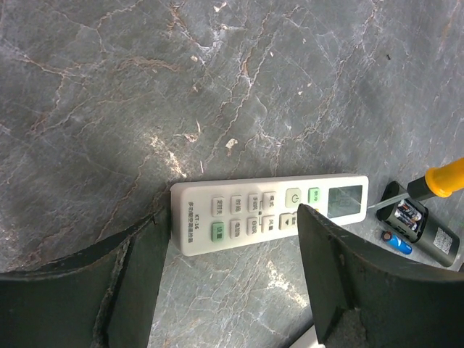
If the image centre were the origin and the x-axis pointed left, would the blue battery seen at (388, 237)'s x value be positive or negative?
negative
Subtracting the camera distance of the remote control from that of the blue battery seen at (388, 237), is the result negative or positive?
positive
If a cloth were dragged sideways across the view toward the right, which would be the final one it met, the remote control or the blue battery seen at (388, 237)?
the blue battery
